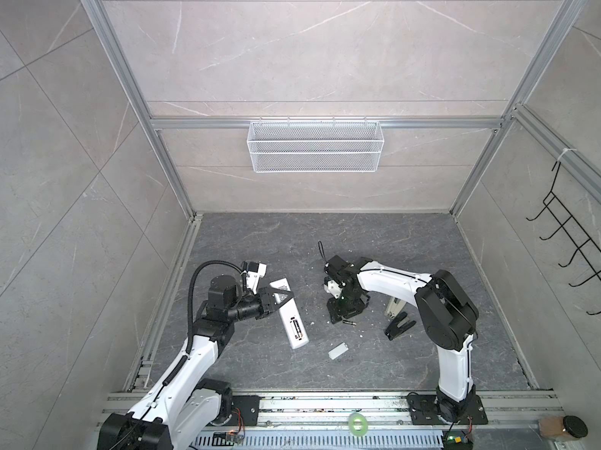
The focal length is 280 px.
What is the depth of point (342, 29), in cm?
73.9
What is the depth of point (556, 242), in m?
0.775
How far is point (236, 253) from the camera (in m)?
1.092
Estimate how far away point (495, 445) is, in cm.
70.2
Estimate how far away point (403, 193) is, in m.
1.190
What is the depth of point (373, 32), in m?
0.748
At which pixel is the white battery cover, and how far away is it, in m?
(336, 351), 0.849 m
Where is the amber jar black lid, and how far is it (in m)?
(560, 428), 0.667 m
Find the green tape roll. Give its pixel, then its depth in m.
(357, 415), 0.745 m
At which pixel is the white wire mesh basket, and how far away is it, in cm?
(268, 151), 95.2 cm
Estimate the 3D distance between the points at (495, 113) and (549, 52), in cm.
19.3
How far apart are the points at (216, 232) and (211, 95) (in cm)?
52.2
